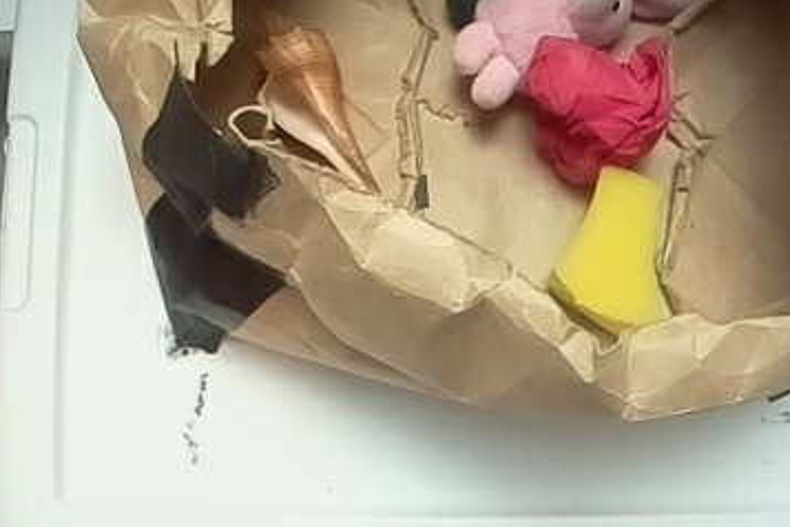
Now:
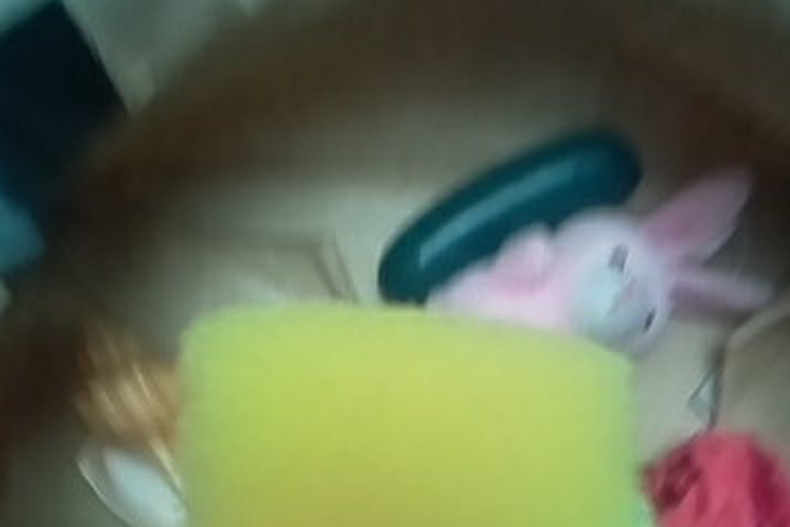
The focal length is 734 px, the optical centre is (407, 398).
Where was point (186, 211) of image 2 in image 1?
out of view
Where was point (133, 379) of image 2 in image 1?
[297, 37]
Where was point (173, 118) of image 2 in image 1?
out of view
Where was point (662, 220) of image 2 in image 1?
out of view
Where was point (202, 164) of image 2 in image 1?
out of view
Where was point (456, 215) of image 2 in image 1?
out of view
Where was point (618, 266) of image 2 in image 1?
out of view
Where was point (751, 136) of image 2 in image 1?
out of view
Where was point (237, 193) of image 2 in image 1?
out of view
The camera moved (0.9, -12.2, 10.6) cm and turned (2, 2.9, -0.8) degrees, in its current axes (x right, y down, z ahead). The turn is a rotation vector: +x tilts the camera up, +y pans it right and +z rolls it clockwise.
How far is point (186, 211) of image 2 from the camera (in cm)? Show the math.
In image 1: out of view, so can't triangulate
Depth by eye ≈ 19.4 cm
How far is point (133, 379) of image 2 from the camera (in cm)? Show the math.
In image 1: (297, 37)
Lens distortion: small
Without the rotation = (297, 37) rotated by (-2, -2.9, 0.8) degrees = (266, 64)
Parallax in y = 64 - 379 = -315 px
Pixels from centre = 64 - 398 = -334 px
Depth = (focal length · move down - pixels from centre · move ahead) / parallax = (734 · (-12.2) - (-334) · 10.6) / (-315) = (-8954.8 - (-3540.4)) / (-315) = -5414.4 / (-315) = 17.2 cm
